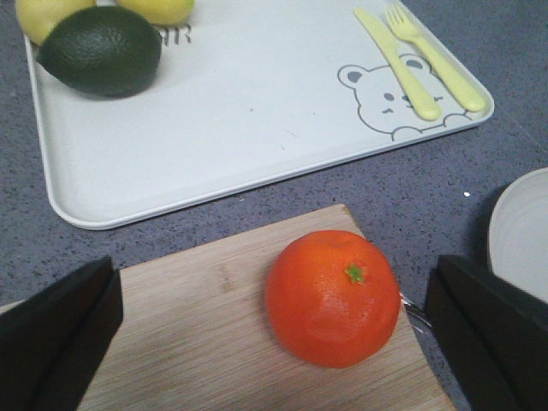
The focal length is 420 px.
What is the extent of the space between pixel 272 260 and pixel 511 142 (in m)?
0.258

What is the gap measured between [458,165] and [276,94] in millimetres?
166

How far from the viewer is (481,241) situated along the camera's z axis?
31.6 centimetres

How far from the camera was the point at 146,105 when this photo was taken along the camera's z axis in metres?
0.345

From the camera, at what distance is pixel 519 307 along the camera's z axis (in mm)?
71

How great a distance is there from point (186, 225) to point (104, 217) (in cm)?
5.4

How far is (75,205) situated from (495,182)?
32.3 cm

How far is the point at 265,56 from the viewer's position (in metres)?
0.401

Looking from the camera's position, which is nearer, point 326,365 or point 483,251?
point 326,365

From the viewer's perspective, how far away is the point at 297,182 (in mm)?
322

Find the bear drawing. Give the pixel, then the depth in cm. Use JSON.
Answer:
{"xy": [390, 102], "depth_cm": 38.4}

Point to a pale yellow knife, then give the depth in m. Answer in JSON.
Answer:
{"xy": [395, 62], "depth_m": 0.415}

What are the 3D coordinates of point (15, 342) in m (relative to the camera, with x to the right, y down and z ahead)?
(-0.040, 0.024, 0.065)

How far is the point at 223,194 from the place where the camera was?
11.62 inches

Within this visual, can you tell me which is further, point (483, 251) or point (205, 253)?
point (483, 251)

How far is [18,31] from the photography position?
14.99 inches

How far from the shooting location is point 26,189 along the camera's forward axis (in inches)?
11.36

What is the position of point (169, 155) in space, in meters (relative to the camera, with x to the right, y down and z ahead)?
(-0.079, -0.023, 0.318)

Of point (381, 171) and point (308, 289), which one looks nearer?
point (308, 289)
